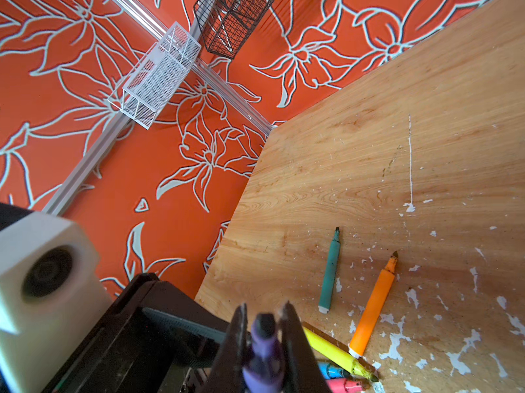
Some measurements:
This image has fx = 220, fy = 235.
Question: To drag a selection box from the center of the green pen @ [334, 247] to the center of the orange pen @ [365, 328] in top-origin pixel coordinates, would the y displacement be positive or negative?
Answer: positive

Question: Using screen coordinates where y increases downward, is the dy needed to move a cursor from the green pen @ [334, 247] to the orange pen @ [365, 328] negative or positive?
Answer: positive

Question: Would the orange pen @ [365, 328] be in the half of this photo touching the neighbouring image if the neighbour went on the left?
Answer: no

